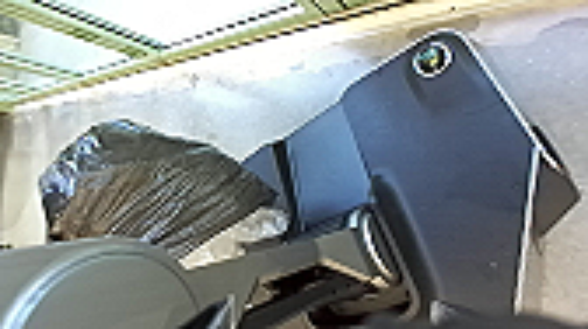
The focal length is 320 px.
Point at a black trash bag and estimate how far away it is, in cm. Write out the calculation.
Position in the image: (138, 183)
Edges: (48, 174), (266, 205)
Size in the image = sqrt((266 - 48)**2 + (205 - 174)**2) = 220 px
Real size ~ 32.0 cm
Distance = focal length * real size / size in the image = 320 * 32.0 / 220 = 46.5 cm
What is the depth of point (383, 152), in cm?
55.4
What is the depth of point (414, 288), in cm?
46.5
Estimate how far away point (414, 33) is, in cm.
77.5
